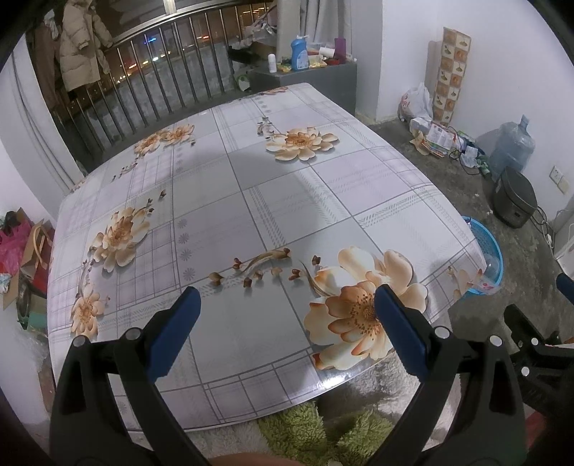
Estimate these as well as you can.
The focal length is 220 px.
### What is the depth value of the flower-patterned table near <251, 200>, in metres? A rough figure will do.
0.26

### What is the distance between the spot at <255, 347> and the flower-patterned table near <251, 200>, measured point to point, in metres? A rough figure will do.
0.17

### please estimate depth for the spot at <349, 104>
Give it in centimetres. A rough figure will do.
120

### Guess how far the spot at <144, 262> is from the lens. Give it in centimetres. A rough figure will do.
22

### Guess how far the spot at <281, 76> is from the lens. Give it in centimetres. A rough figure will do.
86

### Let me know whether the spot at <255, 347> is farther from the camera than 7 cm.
Yep

